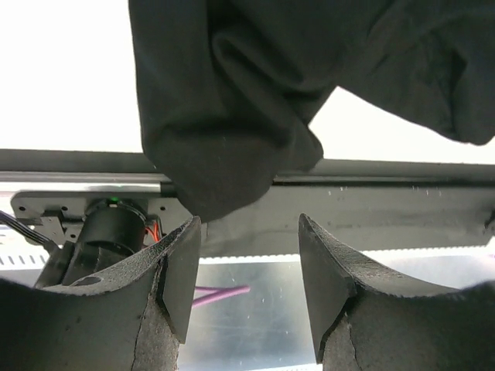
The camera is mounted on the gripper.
The distance separating the black cloth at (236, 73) from the fingertips is 12.7 centimetres.
